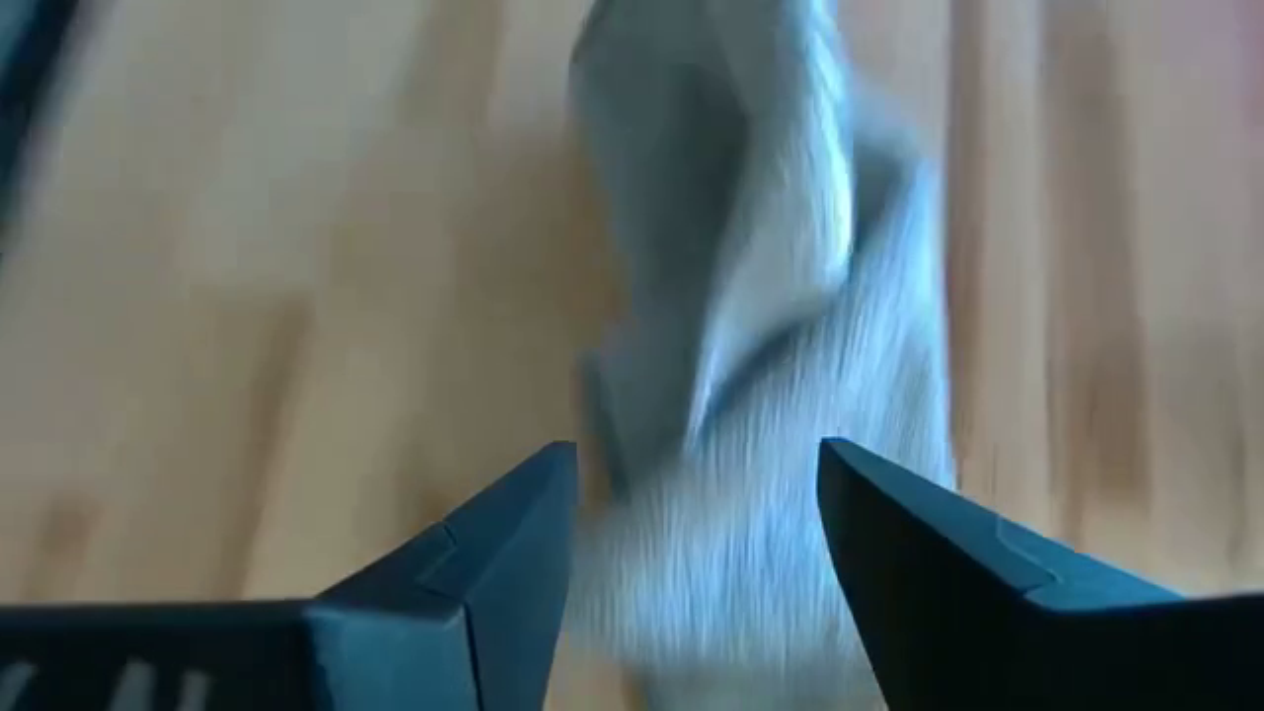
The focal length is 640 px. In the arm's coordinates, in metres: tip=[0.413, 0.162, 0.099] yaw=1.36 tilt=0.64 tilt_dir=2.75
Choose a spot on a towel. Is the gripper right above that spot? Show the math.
Towel: pixel (775, 348)
Spot straight below the gripper: (635, 499)
Offset right in the image ~ 0.033 m
Offset up in the image ~ 0.039 m
Image right, in the arm's axes = (cos(yaw), sin(yaw)) = (cos(1.36), sin(1.36)) = (0.209, 0.978)
Image up, in the arm's axes = (-sin(yaw), cos(yaw)) = (-0.978, 0.209)
Move = offset right * image right + offset up * image up = 0.033 * (0.209, 0.978) + 0.039 * (-0.978, 0.209) = (-0.031, 0.040) m
Goal = tip + move = (0.413, 0.162) + (-0.031, 0.040) = (0.382, 0.202) m
Length of the move = sqrt((-0.031)**2 + 0.040**2) = 0.051 m
Lined up (within 0.02 m)? 0.051 >= 0.02, so no
